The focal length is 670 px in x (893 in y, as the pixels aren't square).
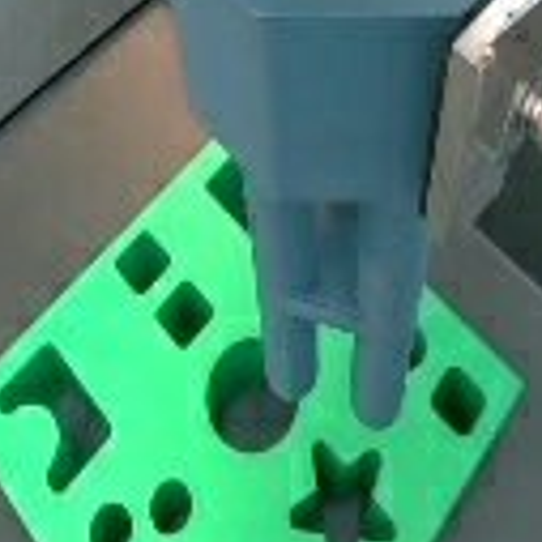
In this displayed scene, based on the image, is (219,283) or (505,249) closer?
(219,283)

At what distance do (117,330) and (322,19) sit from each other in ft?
1.000

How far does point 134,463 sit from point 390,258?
0.778 ft

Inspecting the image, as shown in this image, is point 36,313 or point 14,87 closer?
point 36,313

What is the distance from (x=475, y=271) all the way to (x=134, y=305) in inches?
9.32

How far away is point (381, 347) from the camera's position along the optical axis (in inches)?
7.99

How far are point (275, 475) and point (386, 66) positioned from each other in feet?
0.878

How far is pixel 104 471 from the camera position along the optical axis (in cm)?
36.9

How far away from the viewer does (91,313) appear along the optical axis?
405 mm

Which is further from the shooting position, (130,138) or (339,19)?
(130,138)

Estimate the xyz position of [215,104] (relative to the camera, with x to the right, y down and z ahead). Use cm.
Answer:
(-1.3, -2.9, 15.2)

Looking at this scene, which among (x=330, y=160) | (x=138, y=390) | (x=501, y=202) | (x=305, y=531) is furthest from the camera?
(x=501, y=202)

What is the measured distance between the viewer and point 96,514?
0.361 metres

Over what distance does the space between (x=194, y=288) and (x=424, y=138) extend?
292 millimetres

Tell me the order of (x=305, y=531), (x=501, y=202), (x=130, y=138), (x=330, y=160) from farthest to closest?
(x=130, y=138)
(x=501, y=202)
(x=305, y=531)
(x=330, y=160)

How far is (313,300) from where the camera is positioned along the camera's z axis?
206 millimetres

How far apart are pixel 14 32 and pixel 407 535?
1.323 ft

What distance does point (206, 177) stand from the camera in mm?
442

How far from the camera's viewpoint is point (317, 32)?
0.120 m

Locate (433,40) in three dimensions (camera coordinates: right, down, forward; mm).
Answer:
(29, -31, 117)

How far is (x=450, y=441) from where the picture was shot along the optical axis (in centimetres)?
37.0

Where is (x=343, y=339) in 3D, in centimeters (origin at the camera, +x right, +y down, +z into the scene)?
(4.3, 3.0, 39.4)

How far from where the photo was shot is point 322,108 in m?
0.134
